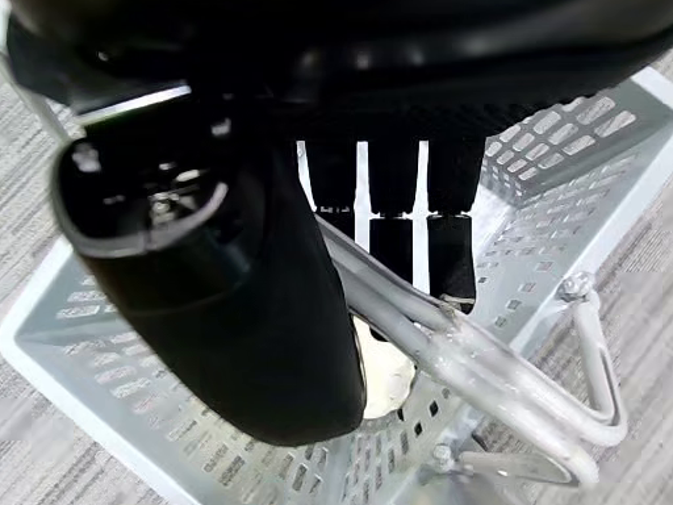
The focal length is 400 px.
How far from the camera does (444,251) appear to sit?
0.408 ft

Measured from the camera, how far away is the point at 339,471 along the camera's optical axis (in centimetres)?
31.9

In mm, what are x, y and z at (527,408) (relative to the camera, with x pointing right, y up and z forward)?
(55, -45, 109)

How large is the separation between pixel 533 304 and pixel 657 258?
1.636ft

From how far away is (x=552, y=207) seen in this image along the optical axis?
30.9 centimetres

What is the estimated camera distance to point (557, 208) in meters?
0.297

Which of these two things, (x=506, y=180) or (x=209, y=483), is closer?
(x=209, y=483)

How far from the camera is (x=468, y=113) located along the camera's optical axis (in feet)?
0.207

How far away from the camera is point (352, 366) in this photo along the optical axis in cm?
8.1

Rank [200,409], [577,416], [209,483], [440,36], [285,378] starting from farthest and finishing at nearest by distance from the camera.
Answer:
[200,409] > [209,483] > [577,416] > [285,378] > [440,36]

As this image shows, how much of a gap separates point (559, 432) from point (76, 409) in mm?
288

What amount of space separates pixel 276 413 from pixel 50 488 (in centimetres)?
79.8

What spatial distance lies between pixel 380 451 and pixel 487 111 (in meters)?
0.282

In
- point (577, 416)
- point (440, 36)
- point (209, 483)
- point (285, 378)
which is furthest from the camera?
point (209, 483)

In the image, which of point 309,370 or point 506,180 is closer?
point 309,370

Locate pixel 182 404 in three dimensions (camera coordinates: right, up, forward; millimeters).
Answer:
(-124, -122, 328)

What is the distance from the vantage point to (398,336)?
0.105 meters

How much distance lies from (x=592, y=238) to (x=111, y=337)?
35.6cm

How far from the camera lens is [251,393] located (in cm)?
6.9

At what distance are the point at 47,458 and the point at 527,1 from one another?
86.3 centimetres

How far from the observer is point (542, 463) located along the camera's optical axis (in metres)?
0.170

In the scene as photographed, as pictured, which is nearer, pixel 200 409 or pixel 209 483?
pixel 209 483

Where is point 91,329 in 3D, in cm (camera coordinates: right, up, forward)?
(-18.7, -5.9, 31.9)
